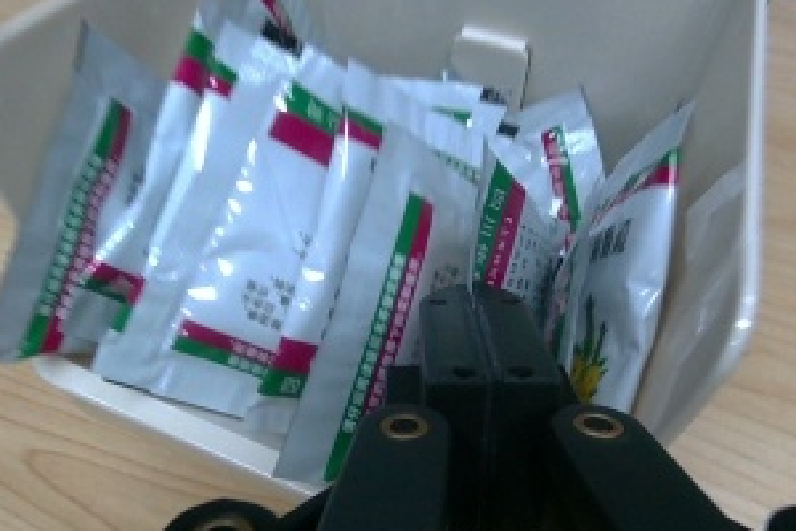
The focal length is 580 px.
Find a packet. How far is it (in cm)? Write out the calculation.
Position in the image: (94, 168)
Endpoints: (32, 354), (130, 57)
Span in the image = sqrt((130 - 32)**2 + (354 - 57)**2) = 313 px
Physical span ~ 6.6 cm
Distance from the camera = focal length * physical span / span in the image = 580 * 6.6 / 313 = 12.2 cm
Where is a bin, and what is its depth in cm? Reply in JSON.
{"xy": [656, 49], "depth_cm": 16.9}
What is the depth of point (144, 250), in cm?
12.5
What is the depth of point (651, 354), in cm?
10.6
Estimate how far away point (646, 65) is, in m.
0.174
